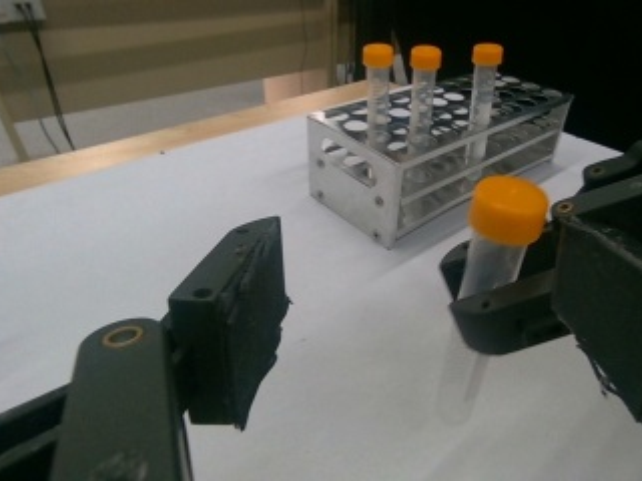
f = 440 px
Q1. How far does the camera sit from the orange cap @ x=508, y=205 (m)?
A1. 0.118m

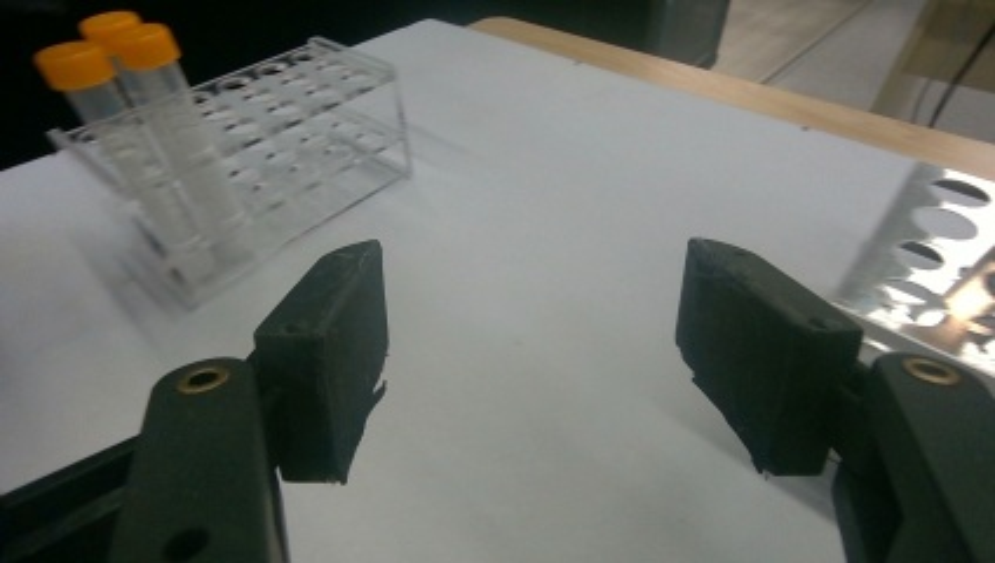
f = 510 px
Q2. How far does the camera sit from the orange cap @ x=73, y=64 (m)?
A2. 0.189m

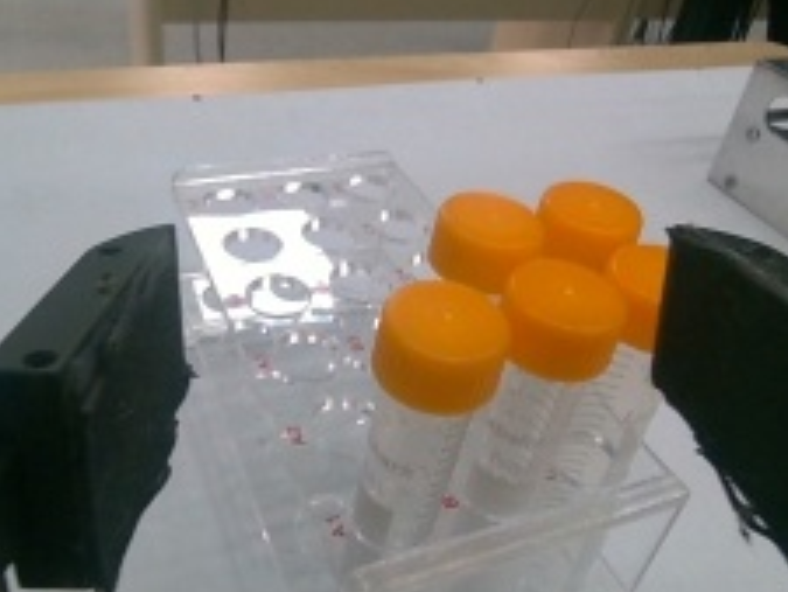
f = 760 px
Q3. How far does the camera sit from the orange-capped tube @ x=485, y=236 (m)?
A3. 0.142m

